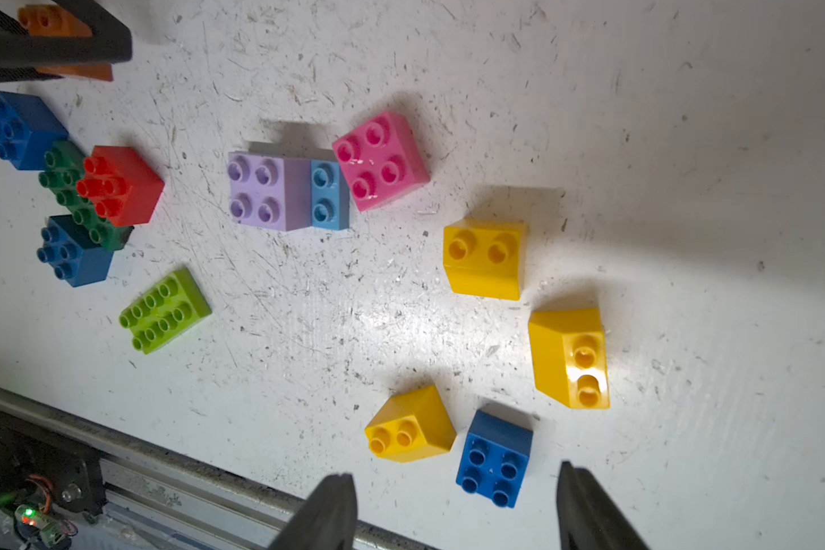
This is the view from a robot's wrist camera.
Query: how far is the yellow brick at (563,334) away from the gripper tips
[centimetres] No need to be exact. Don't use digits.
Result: Eight centimetres
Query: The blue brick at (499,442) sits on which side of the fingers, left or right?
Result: Right
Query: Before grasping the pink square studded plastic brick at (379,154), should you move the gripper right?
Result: Nope
